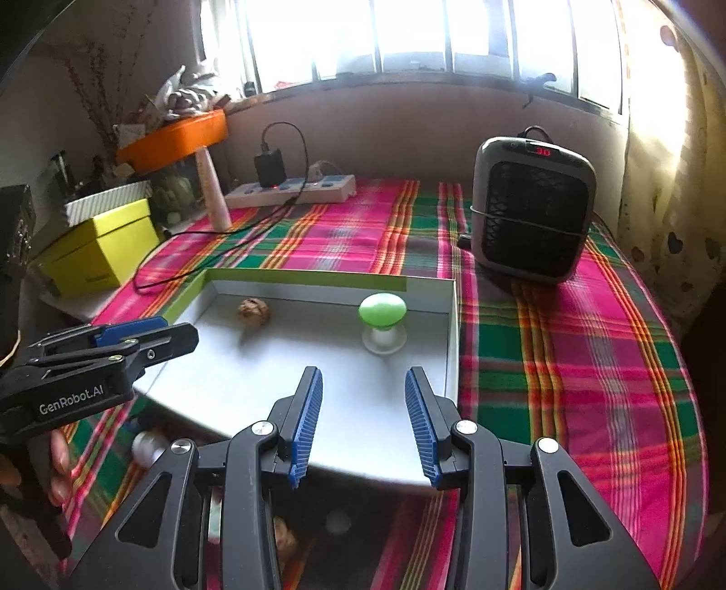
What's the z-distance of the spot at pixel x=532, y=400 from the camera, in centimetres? 15.6 centimetres
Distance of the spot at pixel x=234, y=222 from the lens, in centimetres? 42.9 centimetres
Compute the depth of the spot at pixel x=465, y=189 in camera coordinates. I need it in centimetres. 44.2 centimetres
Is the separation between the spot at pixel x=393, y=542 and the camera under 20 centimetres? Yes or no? yes
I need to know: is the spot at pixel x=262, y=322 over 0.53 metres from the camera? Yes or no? no
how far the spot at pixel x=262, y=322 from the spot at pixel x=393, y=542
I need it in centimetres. 18.7 centimetres
